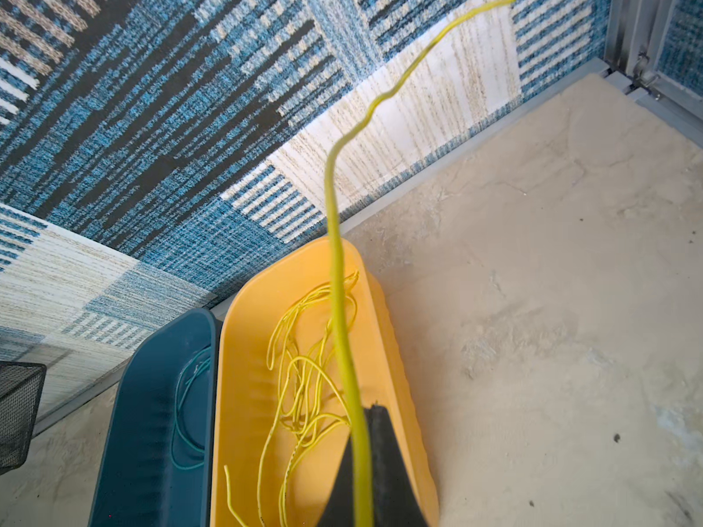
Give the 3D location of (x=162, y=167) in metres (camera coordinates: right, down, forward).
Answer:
(-0.182, -0.087, 0.300)

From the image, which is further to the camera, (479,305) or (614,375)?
(479,305)

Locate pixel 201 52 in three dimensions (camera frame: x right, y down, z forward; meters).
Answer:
(-0.114, -0.152, 0.235)

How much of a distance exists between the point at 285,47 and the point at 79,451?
61.8cm

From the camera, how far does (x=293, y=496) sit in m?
0.26

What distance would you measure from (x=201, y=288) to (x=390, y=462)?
436 millimetres

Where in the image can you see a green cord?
[177,411]

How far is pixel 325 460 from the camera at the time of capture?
0.856 ft

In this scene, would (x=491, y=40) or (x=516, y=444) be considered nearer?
(x=516, y=444)

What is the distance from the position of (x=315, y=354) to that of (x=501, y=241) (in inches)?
8.09

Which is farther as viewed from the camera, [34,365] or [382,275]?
[34,365]

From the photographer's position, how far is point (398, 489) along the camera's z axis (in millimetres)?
62

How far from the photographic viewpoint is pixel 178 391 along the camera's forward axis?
39.7 cm

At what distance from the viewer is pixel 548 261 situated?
0.23 meters

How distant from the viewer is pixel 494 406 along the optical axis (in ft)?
0.69

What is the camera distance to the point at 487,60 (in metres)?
0.27

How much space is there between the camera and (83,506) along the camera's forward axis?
0.43 meters

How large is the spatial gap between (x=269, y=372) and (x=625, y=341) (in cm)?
30.1
